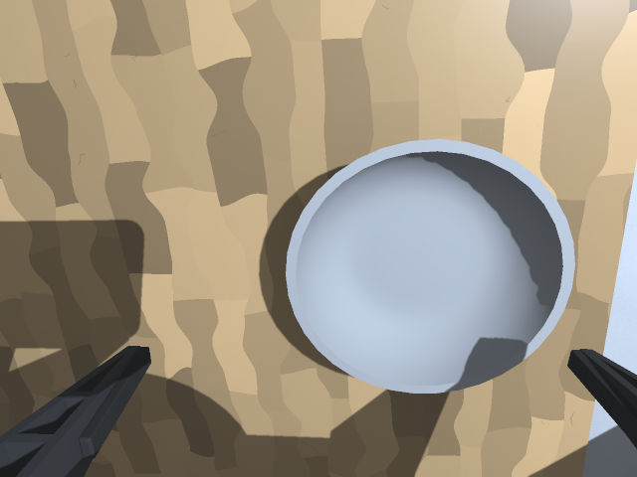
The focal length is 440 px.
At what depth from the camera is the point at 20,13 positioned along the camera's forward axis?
127 mm

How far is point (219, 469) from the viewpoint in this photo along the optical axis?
188 millimetres

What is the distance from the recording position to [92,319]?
0.17m

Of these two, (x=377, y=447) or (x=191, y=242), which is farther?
(x=377, y=447)

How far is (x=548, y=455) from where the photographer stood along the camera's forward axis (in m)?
0.17

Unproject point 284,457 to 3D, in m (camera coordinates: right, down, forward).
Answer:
(-0.014, 0.091, 0.182)

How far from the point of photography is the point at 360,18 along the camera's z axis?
11.9cm

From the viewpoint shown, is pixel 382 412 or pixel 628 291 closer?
pixel 628 291

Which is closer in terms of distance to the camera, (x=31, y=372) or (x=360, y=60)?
(x=360, y=60)

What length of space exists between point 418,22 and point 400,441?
14.9 centimetres

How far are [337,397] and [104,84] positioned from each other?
134 millimetres

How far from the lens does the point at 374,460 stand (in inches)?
6.97

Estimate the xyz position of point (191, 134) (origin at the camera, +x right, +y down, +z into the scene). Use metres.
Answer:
(-0.039, -0.032, 0.135)

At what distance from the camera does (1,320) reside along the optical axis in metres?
0.17

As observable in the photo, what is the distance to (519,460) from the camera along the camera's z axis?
0.555 ft

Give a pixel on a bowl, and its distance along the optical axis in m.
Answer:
[430,266], 0.139 m

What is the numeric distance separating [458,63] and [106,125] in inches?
4.22

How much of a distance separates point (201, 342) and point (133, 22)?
10.9cm
